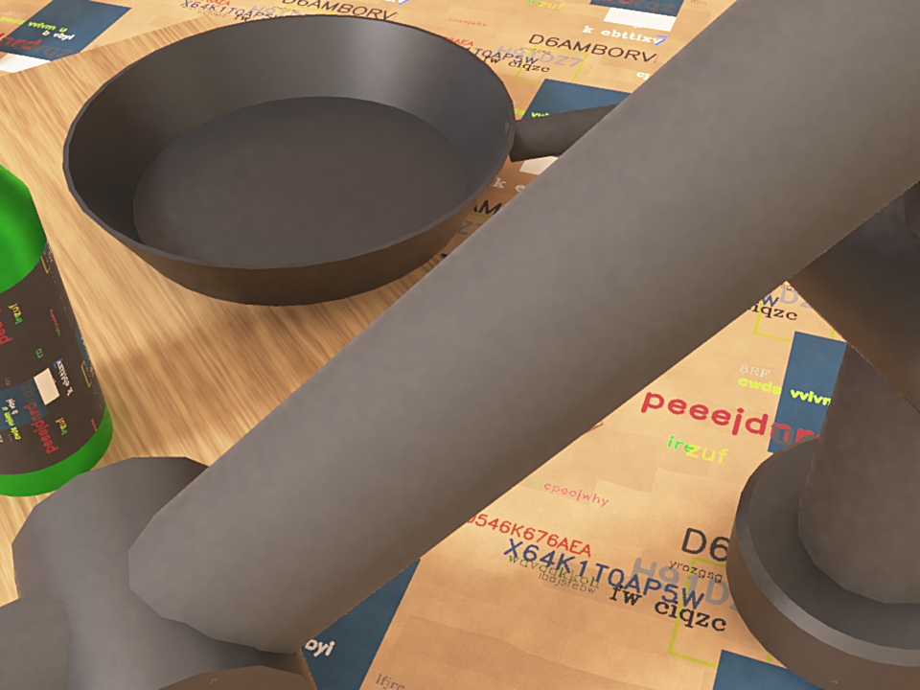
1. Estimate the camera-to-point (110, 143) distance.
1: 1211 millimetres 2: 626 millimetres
2
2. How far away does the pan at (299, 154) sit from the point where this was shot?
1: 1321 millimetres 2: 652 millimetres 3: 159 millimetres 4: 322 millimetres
2
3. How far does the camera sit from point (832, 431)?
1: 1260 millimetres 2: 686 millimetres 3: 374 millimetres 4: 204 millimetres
3
